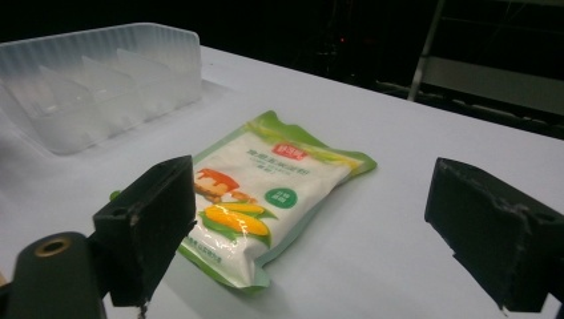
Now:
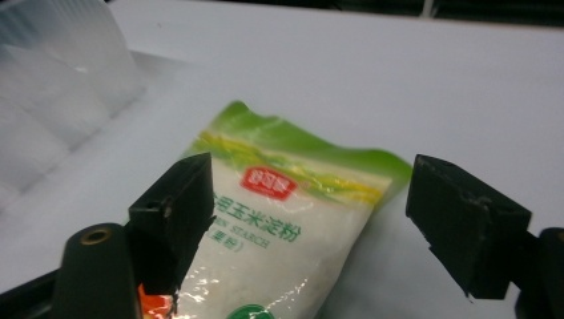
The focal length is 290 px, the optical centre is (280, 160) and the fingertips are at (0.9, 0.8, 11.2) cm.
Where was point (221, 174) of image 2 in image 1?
[259, 145]
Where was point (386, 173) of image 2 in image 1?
[362, 159]
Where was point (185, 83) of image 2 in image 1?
[231, 99]
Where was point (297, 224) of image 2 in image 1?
[307, 170]
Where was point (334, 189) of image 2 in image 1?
[329, 159]
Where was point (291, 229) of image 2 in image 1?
[304, 171]
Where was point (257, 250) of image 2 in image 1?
[283, 175]
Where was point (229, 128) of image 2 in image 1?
[265, 124]
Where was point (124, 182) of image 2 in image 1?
[186, 143]
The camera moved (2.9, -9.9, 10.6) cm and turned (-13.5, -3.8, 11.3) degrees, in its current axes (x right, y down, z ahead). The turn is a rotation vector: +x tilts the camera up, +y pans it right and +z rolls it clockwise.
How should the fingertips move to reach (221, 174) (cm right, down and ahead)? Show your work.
In image 1: (259, 145)
Lens distortion: small
Without the rotation = (259, 145) rotated by (13.5, 3.8, -11.3) degrees = (268, 78)
Disparity in y = 78 - 174 = -96 px
Pixels from centre = 78 - 160 = -82 px
Depth = (focal length · move down - pixels from centre · move ahead) / disparity = (290 · (-9.9) - (-82) · 10.6) / (-96) = (-2871 - (-869.2)) / (-96) = -2001.8 / (-96) = 20.9 cm
Right of the camera = (x - centre x) · depth / focal length = (221 - 280) · 20.9 / 290 = -4.3 cm
Down from the camera = (y - centre y) · depth / focal length = (174 - 160) · 20.9 / 290 = 1.0 cm
Offset = (right, down, depth) - fingertips = (-4.3, 1.0, 20.9) - (0.9, 0.8, 11.2) = (-5.2, 0.2, 9.7) cm
Between the fingers? no
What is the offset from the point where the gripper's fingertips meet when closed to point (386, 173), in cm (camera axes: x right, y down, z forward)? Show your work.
In image 1: (362, 159)
Lens distortion: small
Without the rotation = (362, 159) rotated by (13.5, 3.8, -11.3) degrees = (378, 70)
Disparity in y = 70 - 173 = -103 px
Pixels from centre = 70 - 160 = -90 px
Depth = (focal length · move down - pixels from centre · move ahead) / disparity = (290 · (-9.9) - (-90) · 10.6) / (-103) = (-2871 - (-954)) / (-103) = -1917 / (-103) = 18.6 cm
Right of the camera = (x - centre x) · depth / focal length = (386 - 280) · 18.6 / 290 = 6.8 cm
Down from the camera = (y - centre y) · depth / focal length = (173 - 160) · 18.6 / 290 = 0.8 cm
Offset = (right, down, depth) - fingertips = (6.8, 0.8, 18.6) - (0.9, 0.8, 11.2) = (5.9, 0.0, 7.4) cm
Between the fingers? no
